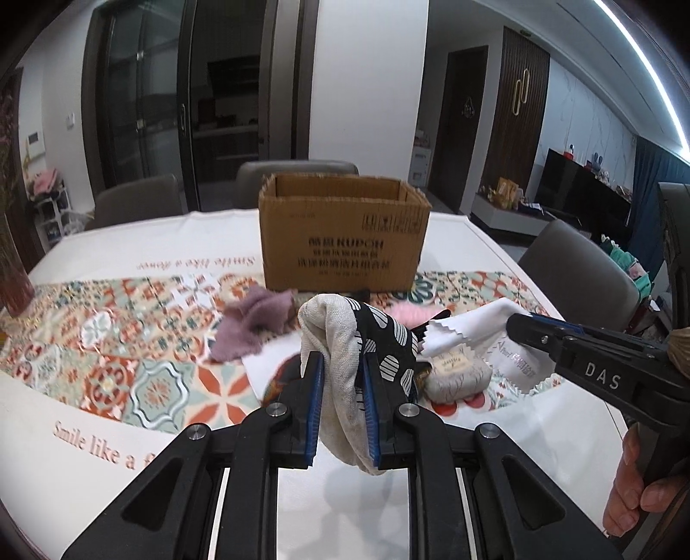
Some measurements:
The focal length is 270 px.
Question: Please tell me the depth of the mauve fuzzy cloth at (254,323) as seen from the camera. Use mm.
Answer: It's about 314 millimetres away.

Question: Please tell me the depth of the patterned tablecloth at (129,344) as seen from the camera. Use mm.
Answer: It's about 292 millimetres away.

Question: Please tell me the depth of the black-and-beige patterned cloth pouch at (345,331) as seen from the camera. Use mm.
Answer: It's about 108 millimetres away.

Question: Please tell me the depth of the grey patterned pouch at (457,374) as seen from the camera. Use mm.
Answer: It's about 275 millimetres away.

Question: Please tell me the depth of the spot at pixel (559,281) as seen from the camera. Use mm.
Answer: It's about 513 millimetres away.

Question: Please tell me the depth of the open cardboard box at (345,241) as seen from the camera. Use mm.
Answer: It's about 354 millimetres away.

